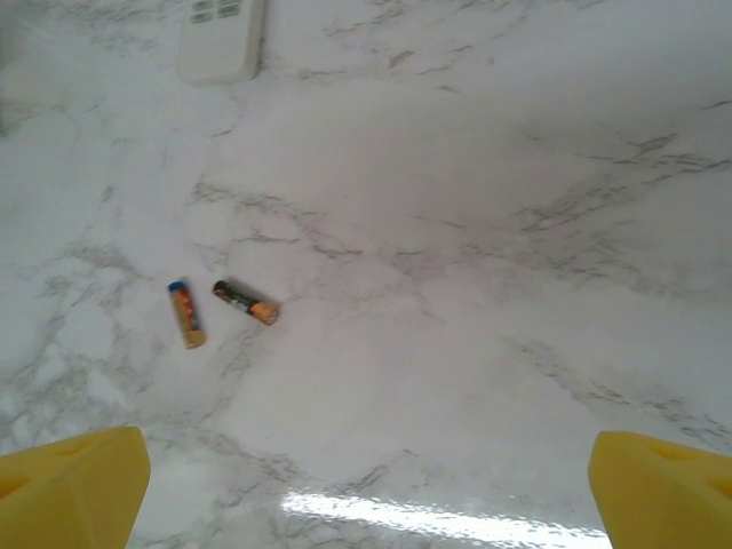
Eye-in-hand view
Which direction, left or right, do you sweep the battery located at (265,311) to get it farther from the gripper, as the camera sees it?

Left

Which vertical edge of the frame is not the closest one to the white remote control, right or left?

Right

